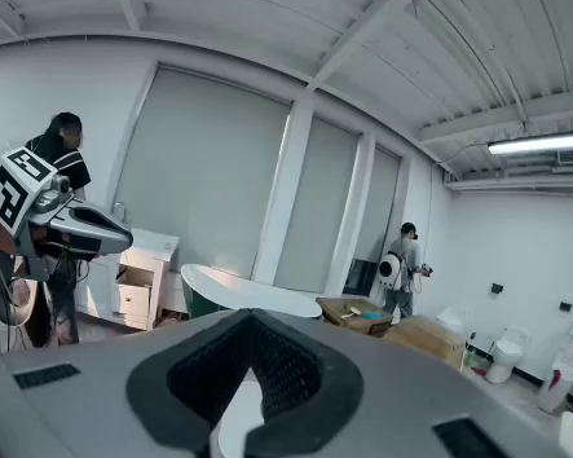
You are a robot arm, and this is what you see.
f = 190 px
<question>What is the depth value of the surface at [325, 60], in feet?</question>
<answer>~4.8 feet</answer>
<question>How far is the surface at [326, 44] to the surface at [269, 307], in feet?</question>
<answer>~8.2 feet</answer>
<question>Looking at this photo, what's the depth of the surface at [269, 307], in feet?</question>
<answer>~5.9 feet</answer>
<question>Depth estimate for the surface at [219, 38], please. (Unit: feet)</question>
<answer>~4.1 feet</answer>
<question>Is the surface at [326, 44] nearer than 1.9 feet to the camera or not?</question>
<answer>no</answer>
<question>Check the photo: how much farther is the surface at [321, 140] than the surface at [96, 152], in feet?</question>
<answer>~3.3 feet</answer>
<question>How far away from the viewer does the surface at [188, 234] sit, in feet?</question>
<answer>~5.6 feet</answer>
